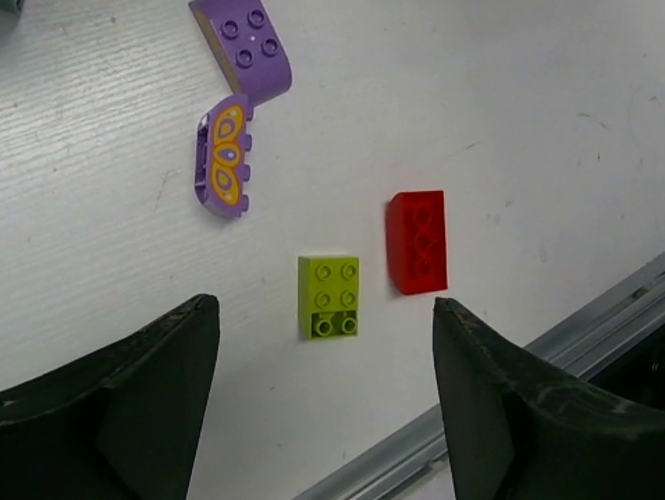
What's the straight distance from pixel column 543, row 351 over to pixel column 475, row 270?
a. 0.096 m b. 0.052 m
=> a
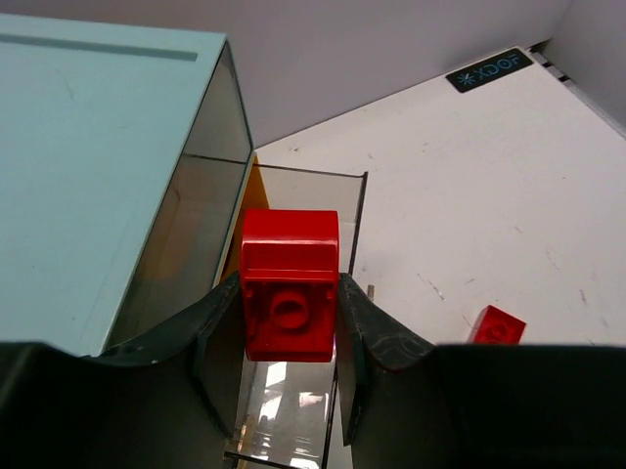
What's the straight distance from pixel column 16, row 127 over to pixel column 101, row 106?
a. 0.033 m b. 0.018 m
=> a
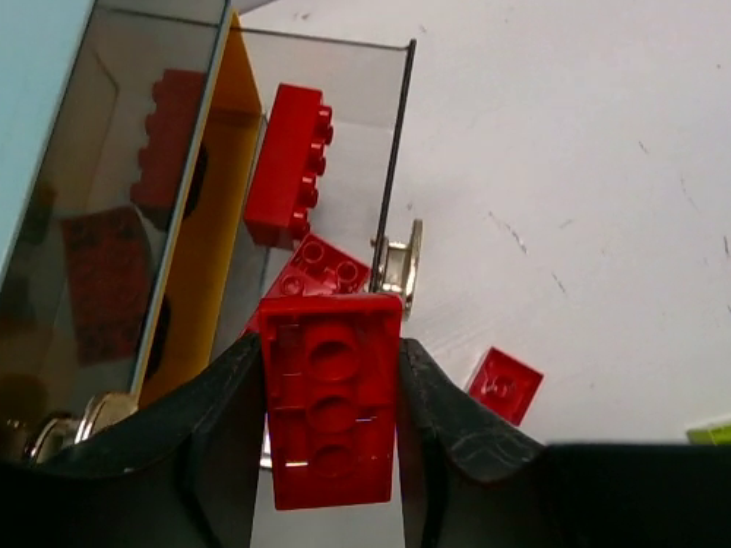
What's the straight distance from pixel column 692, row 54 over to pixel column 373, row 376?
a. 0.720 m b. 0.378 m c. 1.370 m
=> b
